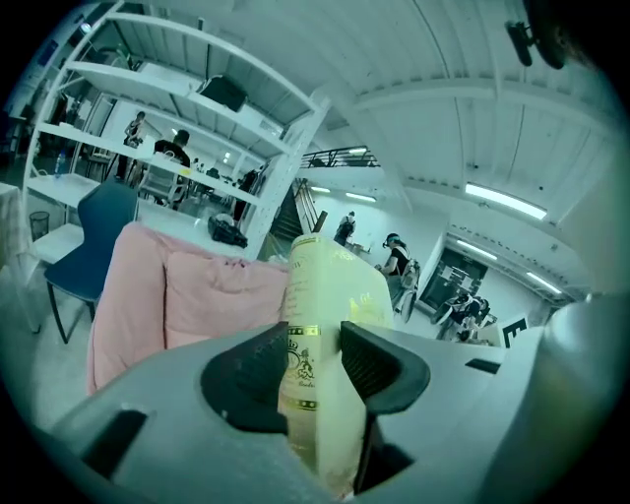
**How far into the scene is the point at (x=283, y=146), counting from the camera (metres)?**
0.886

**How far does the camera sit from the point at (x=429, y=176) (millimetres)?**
2270

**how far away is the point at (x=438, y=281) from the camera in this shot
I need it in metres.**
4.689

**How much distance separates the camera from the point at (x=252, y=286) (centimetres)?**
41.1

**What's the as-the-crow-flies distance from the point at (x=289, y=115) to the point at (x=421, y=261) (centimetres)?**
398.8

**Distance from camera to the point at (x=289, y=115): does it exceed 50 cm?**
yes

